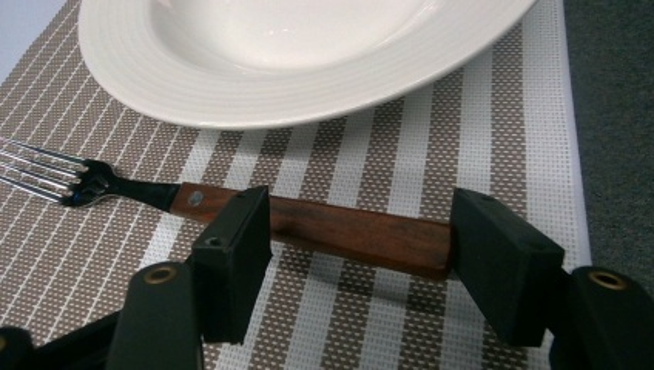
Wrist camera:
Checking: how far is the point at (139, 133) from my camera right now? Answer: Approx. 16cm
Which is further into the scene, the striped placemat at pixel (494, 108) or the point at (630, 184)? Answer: The point at (630, 184)
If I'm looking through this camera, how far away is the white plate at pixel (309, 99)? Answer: Approx. 11cm
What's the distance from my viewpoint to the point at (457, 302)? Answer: Approx. 10cm
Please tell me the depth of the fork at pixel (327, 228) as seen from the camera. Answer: Approx. 9cm
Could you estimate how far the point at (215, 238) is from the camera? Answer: Approx. 7cm
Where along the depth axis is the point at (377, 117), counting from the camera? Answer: Approx. 14cm
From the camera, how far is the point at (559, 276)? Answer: Approx. 6cm
